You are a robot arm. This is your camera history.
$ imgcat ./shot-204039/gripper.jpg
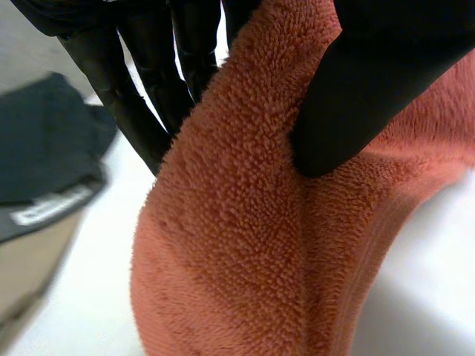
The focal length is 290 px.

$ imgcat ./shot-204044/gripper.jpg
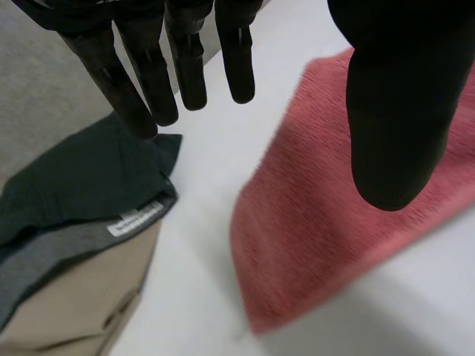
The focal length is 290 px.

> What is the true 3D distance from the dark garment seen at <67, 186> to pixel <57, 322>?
about 158 mm
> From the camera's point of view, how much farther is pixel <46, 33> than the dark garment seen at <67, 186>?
about 191 mm
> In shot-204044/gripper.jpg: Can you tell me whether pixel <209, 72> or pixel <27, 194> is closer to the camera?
pixel <27, 194>
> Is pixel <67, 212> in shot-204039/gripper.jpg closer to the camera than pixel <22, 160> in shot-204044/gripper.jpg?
yes
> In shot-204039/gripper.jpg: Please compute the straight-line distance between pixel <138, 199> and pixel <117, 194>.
about 29 mm
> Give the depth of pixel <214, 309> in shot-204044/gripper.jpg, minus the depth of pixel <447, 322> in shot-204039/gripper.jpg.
91 mm
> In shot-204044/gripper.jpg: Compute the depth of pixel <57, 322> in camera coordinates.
about 251 mm
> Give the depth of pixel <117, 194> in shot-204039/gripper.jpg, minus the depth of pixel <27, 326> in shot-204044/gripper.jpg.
66 mm
